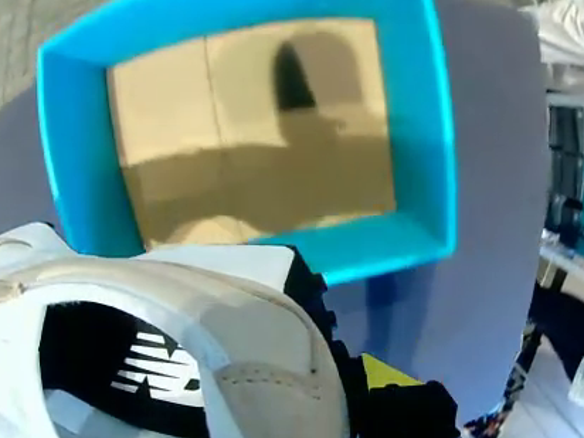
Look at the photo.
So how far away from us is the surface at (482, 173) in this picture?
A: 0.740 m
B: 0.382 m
B: 0.382 m
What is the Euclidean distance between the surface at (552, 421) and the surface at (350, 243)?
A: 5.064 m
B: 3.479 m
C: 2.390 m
C: 2.390 m
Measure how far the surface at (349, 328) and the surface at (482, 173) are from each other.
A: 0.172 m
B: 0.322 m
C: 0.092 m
B: 0.322 m
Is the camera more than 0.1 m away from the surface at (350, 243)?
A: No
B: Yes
B: Yes
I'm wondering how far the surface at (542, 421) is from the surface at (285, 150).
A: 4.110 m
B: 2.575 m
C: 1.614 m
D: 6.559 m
B: 2.575 m
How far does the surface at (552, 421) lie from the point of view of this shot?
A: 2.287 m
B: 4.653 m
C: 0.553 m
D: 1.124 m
D: 1.124 m
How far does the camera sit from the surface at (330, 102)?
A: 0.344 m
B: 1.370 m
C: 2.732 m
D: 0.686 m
A: 0.344 m
